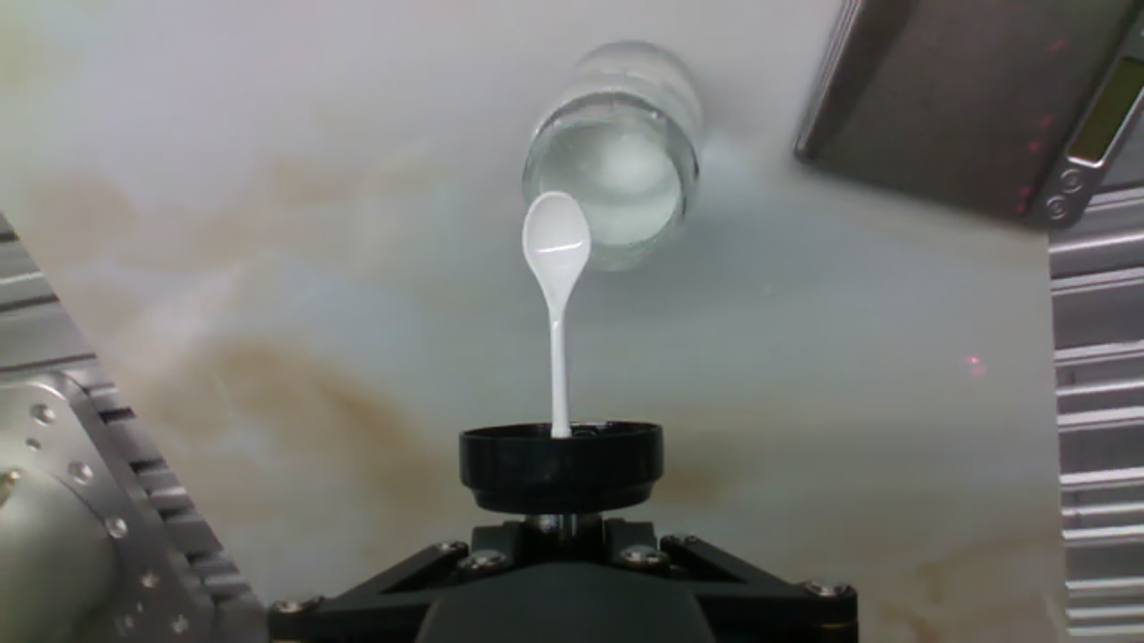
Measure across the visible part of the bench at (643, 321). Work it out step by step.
Actual size ≈ 51.8 cm
Opposite edges: (75, 321), (1050, 321)
Size in pixels = 1050 − 75 = 975 px
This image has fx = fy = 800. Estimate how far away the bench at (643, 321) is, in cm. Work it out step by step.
Depth = focal length × actual size / size in pixels = 800 × 51.8 / 975 = 42.5 cm
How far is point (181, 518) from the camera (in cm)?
53.6
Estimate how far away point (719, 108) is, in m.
0.357
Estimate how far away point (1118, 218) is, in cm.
35.8
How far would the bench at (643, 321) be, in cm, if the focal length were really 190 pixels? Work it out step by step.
Depth = focal length × actual size / size in pixels = 190 × 51.8 / 975 = 10.1 cm
